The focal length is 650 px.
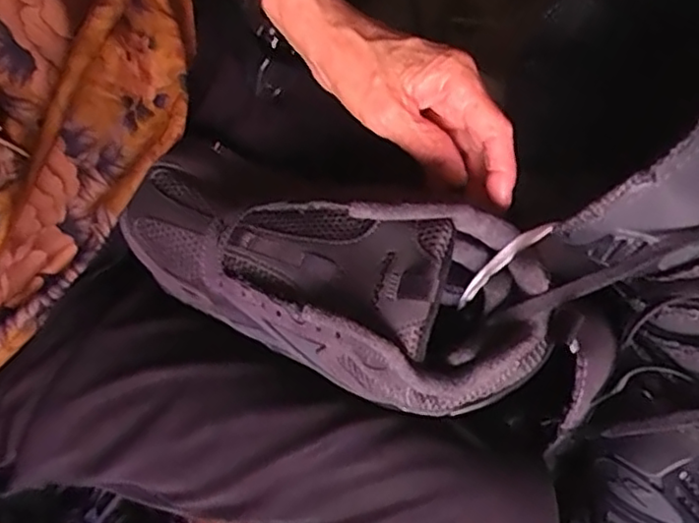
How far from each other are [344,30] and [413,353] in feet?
0.58

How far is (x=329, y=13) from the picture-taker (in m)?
0.35

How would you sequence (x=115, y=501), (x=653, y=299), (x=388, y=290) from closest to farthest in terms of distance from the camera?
(x=388, y=290) < (x=653, y=299) < (x=115, y=501)

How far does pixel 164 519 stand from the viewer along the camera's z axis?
660 mm

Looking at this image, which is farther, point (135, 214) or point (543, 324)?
point (135, 214)

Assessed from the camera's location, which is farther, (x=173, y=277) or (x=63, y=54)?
(x=173, y=277)

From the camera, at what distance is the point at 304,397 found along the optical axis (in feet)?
1.16

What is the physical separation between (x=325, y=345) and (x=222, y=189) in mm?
112

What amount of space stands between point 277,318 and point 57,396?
0.13 m

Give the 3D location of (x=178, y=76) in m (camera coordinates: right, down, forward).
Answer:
(-0.101, -0.109, 0.382)

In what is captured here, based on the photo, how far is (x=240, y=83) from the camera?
421mm

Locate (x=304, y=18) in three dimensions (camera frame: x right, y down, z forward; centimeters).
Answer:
(-2.5, -13.3, 35.5)

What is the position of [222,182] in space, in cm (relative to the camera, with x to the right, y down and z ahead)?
(-7.3, -4.6, 37.3)

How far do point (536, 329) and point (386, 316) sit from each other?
0.236 ft

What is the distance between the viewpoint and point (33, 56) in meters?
0.30

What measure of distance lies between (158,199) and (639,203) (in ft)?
0.81

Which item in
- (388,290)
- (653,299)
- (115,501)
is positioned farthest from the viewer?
(115,501)

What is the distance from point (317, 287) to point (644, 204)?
0.16 meters

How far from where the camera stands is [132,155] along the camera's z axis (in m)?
0.37

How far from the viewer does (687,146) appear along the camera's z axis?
0.29 meters

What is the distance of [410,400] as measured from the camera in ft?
1.06

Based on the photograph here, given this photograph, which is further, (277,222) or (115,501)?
(115,501)

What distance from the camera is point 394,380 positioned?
1.008 ft
